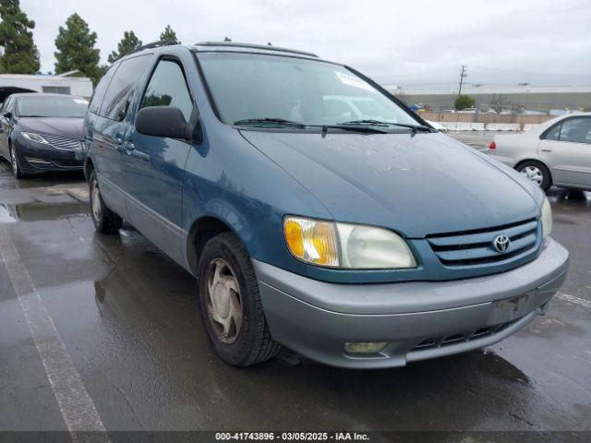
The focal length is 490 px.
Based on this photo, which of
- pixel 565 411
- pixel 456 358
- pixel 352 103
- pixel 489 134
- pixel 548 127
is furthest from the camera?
pixel 489 134

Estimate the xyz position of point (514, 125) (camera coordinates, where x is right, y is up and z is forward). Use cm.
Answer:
(1829, 797, 4078)

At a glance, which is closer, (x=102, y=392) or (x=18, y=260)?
(x=102, y=392)

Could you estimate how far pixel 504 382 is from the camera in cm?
265

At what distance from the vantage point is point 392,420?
232 cm

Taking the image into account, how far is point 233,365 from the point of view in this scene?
2.67 metres

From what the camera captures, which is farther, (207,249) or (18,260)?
(18,260)

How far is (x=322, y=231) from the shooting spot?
6.94ft

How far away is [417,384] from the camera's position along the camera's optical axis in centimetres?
261

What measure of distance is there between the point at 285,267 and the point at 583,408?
5.46ft

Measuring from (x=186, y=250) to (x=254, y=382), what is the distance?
900mm

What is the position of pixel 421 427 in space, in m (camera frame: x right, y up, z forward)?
(0.58, -0.96, 2.26)

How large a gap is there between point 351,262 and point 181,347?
1.37m

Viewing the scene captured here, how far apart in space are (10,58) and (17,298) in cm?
3545

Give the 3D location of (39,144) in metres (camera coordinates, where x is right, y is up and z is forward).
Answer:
(-4.26, 1.28, 8.13)

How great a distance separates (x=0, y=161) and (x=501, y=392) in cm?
1193

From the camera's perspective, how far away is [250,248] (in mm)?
2314

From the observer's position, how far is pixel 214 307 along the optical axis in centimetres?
275

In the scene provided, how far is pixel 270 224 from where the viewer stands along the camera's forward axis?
7.27ft

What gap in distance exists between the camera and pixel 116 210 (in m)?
4.34

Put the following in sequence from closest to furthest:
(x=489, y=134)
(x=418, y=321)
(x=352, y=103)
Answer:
1. (x=418, y=321)
2. (x=352, y=103)
3. (x=489, y=134)

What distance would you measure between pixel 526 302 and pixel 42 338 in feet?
9.07
